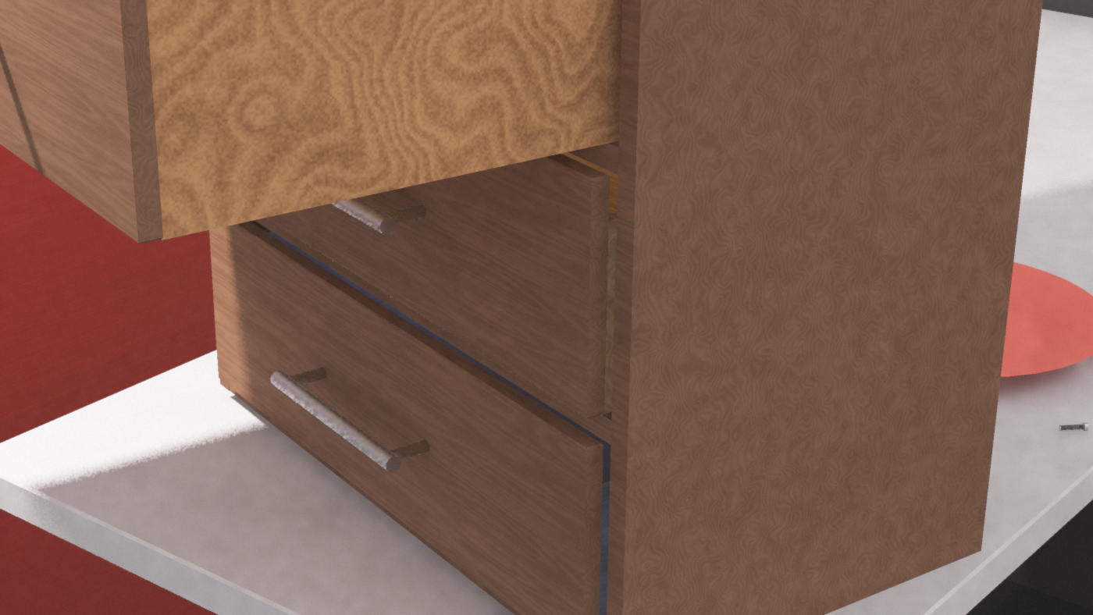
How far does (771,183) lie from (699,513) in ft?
0.640

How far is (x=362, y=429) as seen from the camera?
1295mm

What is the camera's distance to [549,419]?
1.107 meters

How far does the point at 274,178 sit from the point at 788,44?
0.296 metres

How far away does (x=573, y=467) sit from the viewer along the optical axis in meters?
1.089

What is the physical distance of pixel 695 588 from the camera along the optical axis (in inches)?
44.53

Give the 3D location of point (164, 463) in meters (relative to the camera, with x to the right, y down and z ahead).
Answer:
(-0.271, 0.111, 1.384)

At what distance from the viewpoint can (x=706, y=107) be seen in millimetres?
1013

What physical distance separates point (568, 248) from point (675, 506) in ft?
0.541

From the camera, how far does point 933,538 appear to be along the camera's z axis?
49.17 inches

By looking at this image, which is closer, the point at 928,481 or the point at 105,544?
the point at 928,481

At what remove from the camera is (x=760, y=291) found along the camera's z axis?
3.548 feet

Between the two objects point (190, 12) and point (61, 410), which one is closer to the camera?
point (190, 12)

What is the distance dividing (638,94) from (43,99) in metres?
0.291

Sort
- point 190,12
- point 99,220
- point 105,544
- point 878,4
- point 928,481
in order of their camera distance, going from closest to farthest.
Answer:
1. point 190,12
2. point 878,4
3. point 928,481
4. point 105,544
5. point 99,220

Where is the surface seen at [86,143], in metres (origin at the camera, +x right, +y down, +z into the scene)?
(-0.211, -0.075, 0.897)

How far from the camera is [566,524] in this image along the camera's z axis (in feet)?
3.638

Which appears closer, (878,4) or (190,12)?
(190,12)

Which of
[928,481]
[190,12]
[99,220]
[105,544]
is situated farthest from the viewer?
[99,220]

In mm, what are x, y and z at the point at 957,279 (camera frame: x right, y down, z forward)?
(248, -17, 1177)

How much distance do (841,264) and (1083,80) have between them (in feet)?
4.229

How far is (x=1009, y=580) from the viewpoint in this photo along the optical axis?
9.549ft

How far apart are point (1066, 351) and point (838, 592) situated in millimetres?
432
